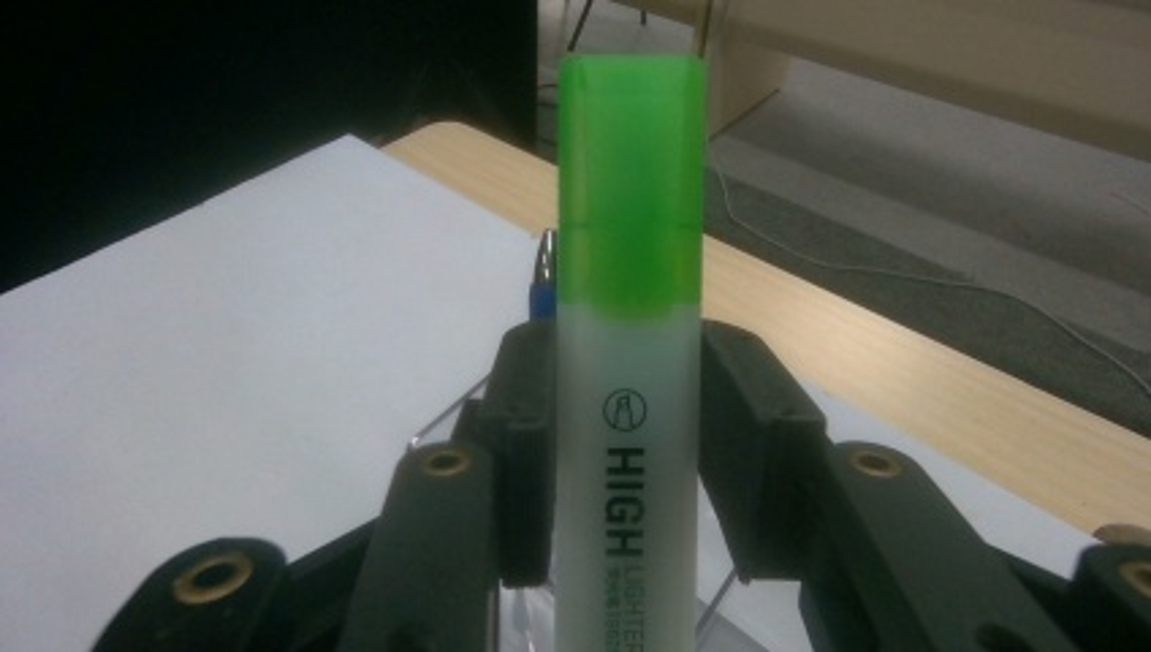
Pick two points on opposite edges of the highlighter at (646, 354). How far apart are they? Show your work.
True size ~ 1.9 cm
Edges: (558, 353), (699, 355)
Size in pixels = sqrt((699 - 558)**2 + (355 - 353)**2) = 141 px
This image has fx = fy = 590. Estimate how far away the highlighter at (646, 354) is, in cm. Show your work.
Depth = focal length * true size / size in pixels = 590 * 1.9 / 141 = 8.0 cm
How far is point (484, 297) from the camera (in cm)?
34.7
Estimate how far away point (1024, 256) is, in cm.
149.3
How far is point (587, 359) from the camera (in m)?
0.078
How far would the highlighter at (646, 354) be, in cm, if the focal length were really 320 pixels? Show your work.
Depth = focal length * true size / size in pixels = 320 * 1.9 / 141 = 4.3 cm
